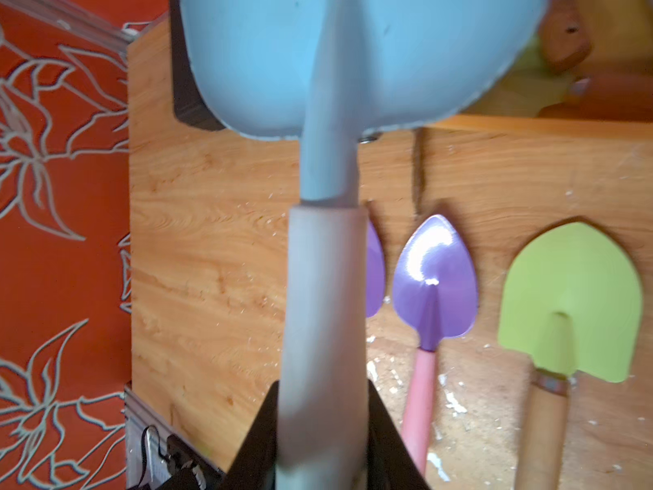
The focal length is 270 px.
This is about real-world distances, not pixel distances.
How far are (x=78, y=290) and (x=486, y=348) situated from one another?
732 mm

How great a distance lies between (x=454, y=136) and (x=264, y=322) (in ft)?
0.995

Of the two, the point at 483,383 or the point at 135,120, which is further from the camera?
the point at 135,120

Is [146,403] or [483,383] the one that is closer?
[483,383]

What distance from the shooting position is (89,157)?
0.564 metres

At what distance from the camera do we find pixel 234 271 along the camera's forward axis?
40.7cm

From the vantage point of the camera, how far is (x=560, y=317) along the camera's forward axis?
202 millimetres

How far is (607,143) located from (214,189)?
1.437 feet

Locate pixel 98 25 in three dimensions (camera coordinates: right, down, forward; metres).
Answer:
(-0.461, -0.412, 0.537)

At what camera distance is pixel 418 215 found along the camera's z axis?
256 millimetres

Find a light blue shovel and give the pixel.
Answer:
(278, 63)

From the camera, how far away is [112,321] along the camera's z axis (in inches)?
24.51

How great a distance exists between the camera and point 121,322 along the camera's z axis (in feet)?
2.087

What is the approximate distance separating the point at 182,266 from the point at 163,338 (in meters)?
0.157

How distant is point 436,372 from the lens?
0.255 m

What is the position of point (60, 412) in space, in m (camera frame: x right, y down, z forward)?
(-0.545, 0.319, 0.559)

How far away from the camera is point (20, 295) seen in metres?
0.498

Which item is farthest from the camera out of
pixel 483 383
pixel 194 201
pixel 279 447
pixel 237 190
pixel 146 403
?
pixel 146 403
